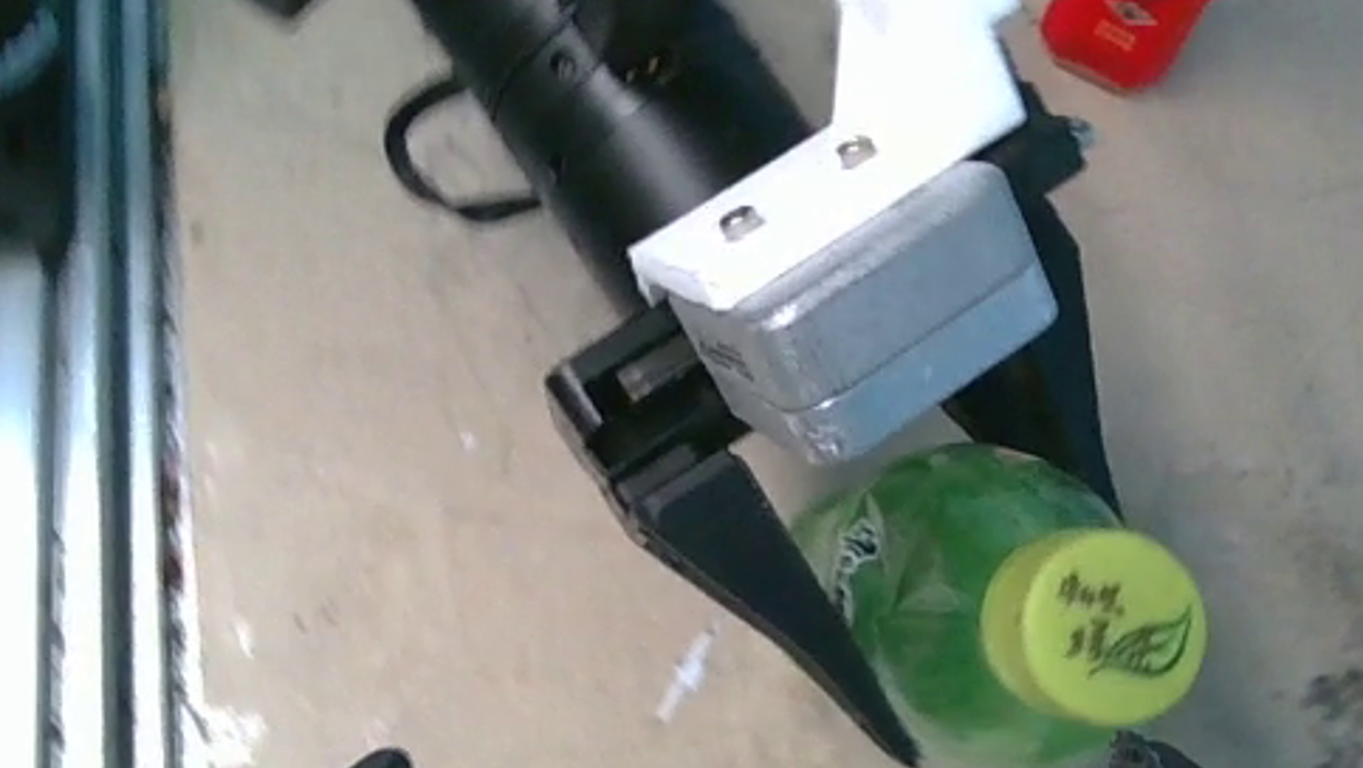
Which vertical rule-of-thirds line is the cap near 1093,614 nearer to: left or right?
Right.
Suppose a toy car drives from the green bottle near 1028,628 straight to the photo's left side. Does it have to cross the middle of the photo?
Yes.
